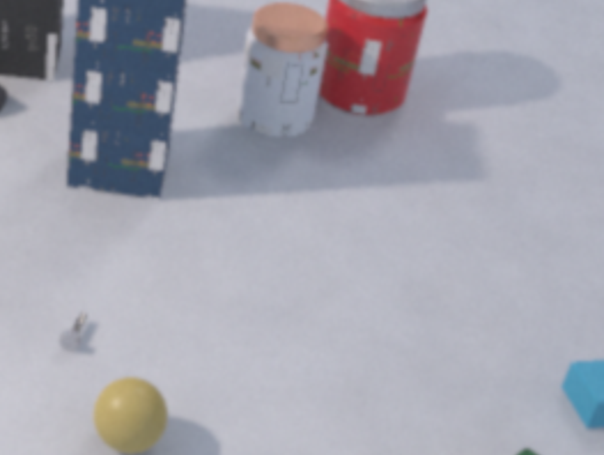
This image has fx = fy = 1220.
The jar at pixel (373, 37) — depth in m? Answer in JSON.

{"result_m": 1.038}

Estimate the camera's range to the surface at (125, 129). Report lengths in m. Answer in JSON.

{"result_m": 0.907}

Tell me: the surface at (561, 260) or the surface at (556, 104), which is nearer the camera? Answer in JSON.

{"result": "surface at (561, 260)"}

